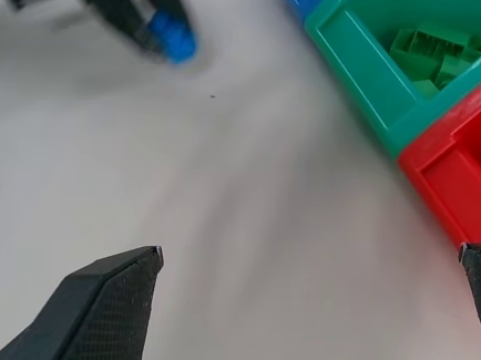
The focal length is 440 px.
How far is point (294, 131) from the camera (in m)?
0.259
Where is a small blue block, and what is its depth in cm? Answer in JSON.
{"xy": [174, 34], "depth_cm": 25.8}
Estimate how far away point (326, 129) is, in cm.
26.3
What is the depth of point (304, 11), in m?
0.268
